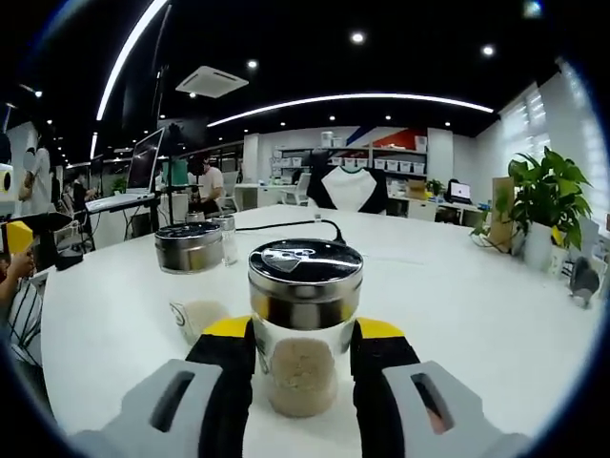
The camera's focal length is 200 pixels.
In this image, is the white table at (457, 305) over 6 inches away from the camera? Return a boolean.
True

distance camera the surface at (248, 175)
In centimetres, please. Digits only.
596.4

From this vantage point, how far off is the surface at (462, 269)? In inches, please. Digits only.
12.9

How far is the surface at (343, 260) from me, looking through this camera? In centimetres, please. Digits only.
8.6

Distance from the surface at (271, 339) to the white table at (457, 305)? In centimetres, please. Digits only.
28.4

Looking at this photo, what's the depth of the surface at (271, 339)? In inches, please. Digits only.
3.1

